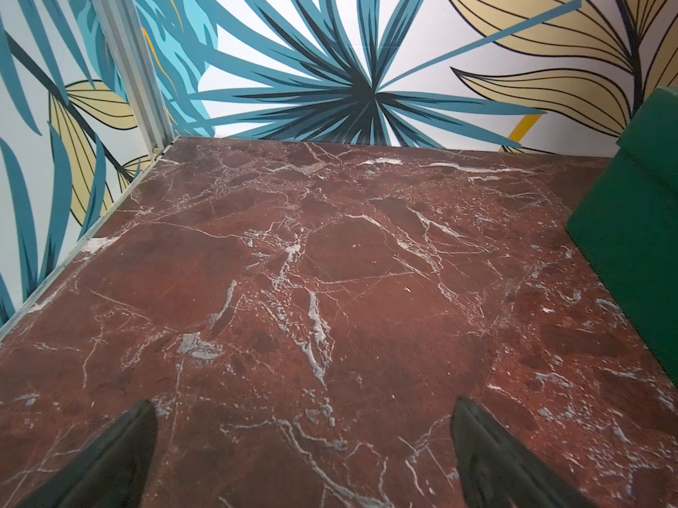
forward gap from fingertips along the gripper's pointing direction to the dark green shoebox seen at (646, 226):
128 millimetres.
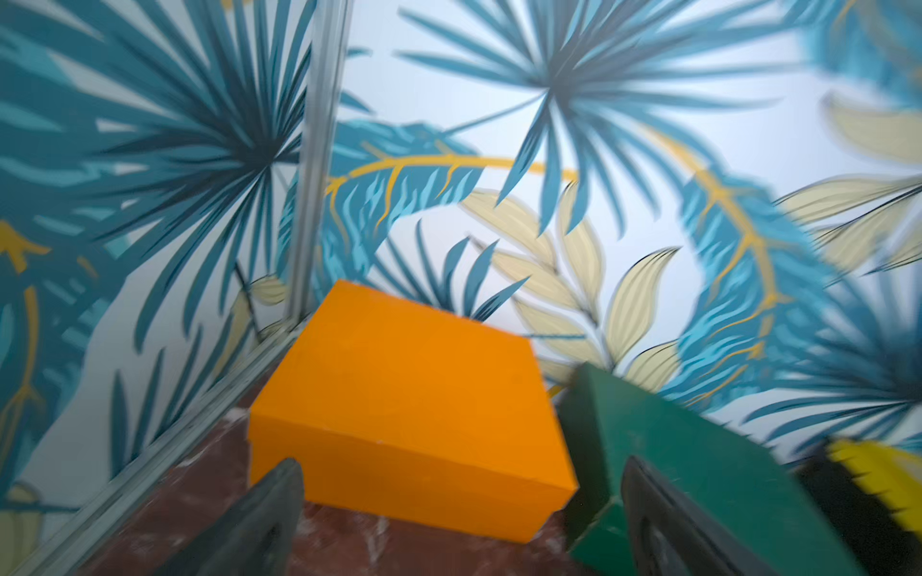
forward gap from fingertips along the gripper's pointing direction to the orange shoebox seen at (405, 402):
204 millimetres.
